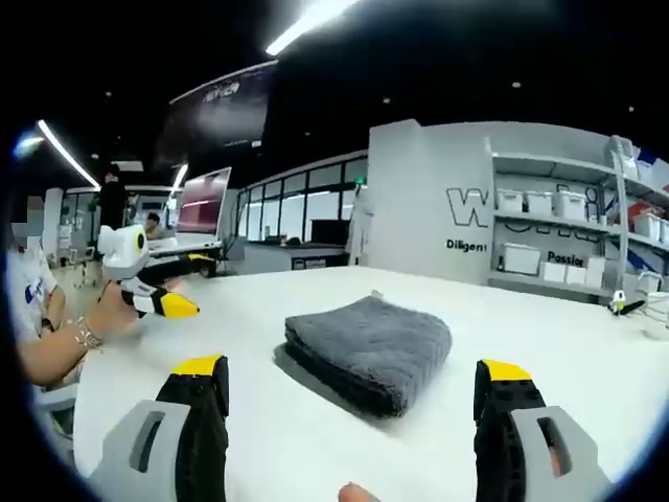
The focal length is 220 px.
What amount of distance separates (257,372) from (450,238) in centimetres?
264.0

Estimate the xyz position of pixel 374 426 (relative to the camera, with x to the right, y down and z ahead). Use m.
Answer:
(0.026, 0.153, 0.161)

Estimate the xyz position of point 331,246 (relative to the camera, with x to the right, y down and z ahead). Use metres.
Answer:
(-0.201, -0.195, 2.991)

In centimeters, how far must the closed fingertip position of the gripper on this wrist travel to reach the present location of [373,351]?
9.6

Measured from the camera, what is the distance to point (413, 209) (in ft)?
8.857

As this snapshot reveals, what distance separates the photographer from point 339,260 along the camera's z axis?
288.1 centimetres

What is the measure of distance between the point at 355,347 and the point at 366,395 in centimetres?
5.8

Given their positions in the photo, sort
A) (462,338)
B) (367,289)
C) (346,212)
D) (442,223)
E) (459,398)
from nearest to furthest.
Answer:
(459,398) < (462,338) < (367,289) < (442,223) < (346,212)

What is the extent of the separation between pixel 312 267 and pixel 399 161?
5.971 ft

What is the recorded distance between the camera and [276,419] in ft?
0.518

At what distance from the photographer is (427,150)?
8.252 ft

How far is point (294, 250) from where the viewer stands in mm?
2384

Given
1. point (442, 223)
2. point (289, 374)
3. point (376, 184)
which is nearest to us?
point (289, 374)

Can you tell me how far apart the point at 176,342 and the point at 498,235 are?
2723 mm

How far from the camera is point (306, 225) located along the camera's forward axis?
4762 mm

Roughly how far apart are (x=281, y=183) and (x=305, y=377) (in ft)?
18.756

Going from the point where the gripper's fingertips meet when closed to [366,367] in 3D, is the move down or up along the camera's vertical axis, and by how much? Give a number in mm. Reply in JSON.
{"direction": "down", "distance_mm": 42}

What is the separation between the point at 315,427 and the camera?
0.513 feet

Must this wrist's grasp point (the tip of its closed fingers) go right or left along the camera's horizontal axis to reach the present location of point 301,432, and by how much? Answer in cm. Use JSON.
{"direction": "left", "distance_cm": 5.1}

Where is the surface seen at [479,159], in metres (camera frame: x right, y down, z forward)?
(1.609, -1.230, 2.130)

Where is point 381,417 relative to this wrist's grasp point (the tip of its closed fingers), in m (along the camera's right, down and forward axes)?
(0.022, 0.096, 0.045)

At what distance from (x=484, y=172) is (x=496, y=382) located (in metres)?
2.810

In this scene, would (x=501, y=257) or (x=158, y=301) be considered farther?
(x=501, y=257)

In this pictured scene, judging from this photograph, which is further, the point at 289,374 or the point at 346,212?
the point at 346,212

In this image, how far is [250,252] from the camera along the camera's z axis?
113.53 inches

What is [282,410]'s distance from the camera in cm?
17.3

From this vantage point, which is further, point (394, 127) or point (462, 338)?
point (394, 127)
